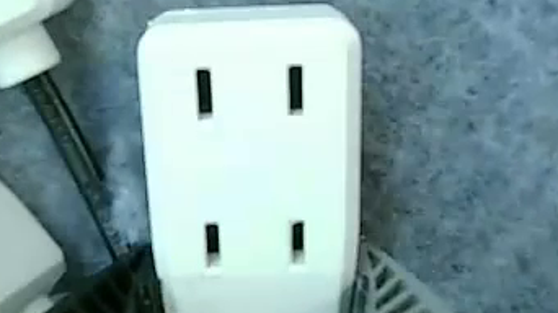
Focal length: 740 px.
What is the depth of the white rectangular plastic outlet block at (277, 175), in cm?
10.8
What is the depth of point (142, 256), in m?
0.13
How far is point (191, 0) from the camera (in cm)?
12.6
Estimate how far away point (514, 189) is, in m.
0.13
